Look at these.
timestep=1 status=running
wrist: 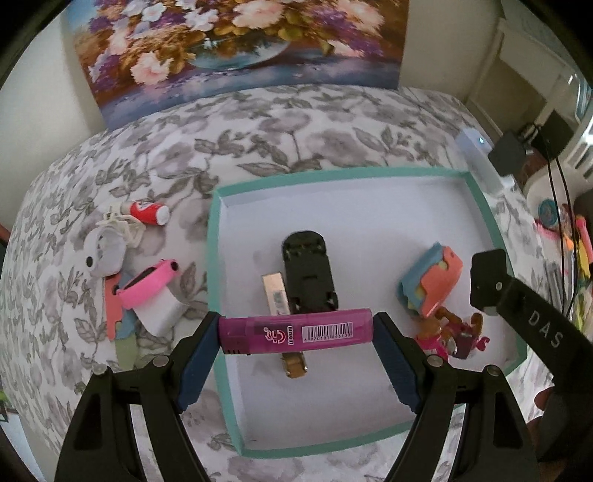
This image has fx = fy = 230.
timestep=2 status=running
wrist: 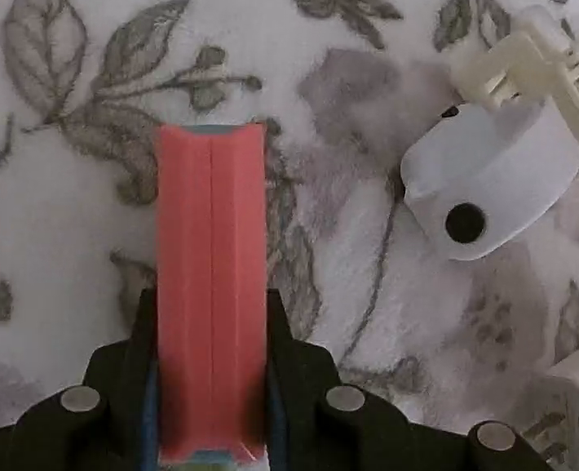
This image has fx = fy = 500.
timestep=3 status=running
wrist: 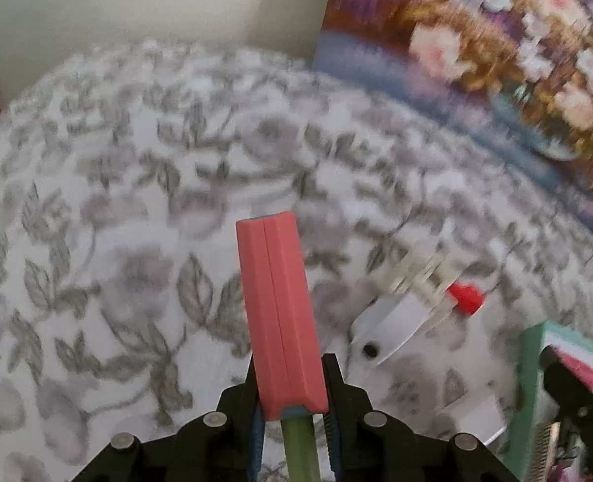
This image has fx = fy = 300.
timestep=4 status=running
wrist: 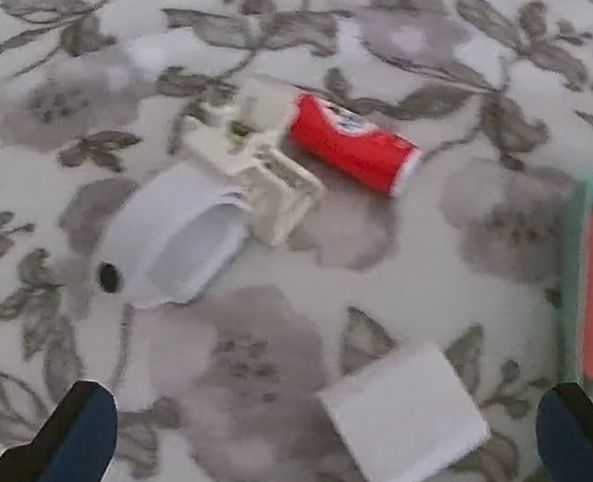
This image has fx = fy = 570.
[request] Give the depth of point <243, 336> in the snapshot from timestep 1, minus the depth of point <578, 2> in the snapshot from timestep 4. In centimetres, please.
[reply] -18.1
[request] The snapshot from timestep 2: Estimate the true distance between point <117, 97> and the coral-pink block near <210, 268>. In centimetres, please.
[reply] 6.5
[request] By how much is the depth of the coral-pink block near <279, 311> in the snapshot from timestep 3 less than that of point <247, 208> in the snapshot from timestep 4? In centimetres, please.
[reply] 11.4
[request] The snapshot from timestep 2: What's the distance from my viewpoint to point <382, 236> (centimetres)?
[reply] 14.8
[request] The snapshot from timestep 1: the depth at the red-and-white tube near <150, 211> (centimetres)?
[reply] 20.6
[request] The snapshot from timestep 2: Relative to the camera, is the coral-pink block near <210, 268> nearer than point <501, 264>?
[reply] Yes
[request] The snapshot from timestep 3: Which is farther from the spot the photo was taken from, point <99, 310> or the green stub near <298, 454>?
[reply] point <99, 310>
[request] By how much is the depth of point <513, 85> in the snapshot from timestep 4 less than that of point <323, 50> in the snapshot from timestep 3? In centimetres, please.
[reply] 10.2
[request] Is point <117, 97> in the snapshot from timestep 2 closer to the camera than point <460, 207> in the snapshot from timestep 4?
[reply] Yes
